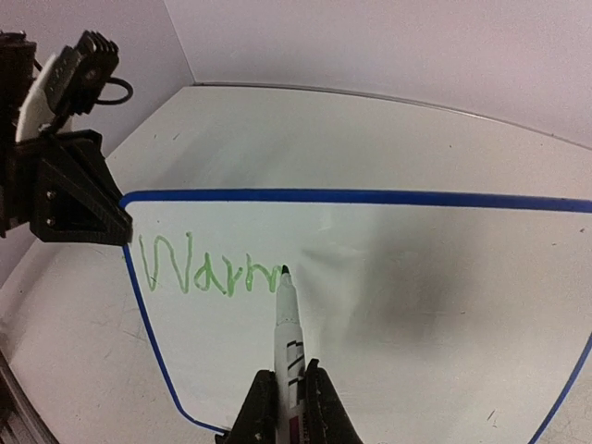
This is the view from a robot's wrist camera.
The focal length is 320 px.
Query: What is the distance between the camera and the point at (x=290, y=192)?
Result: 14.5 cm.
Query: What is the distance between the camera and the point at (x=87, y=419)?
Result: 27.2 cm.
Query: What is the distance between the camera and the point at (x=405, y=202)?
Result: 13.1 cm.
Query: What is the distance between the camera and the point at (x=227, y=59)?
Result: 69.5 cm.
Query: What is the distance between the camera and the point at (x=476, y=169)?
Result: 39.0 cm.
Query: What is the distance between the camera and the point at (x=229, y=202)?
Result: 15.4 cm.
